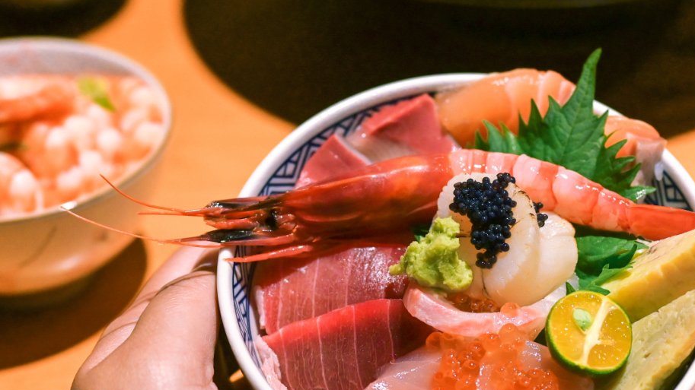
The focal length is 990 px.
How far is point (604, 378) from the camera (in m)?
0.319
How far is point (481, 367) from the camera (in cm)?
31.6
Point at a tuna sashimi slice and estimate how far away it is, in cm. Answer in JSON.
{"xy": [339, 353], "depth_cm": 33.2}
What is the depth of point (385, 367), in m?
0.332
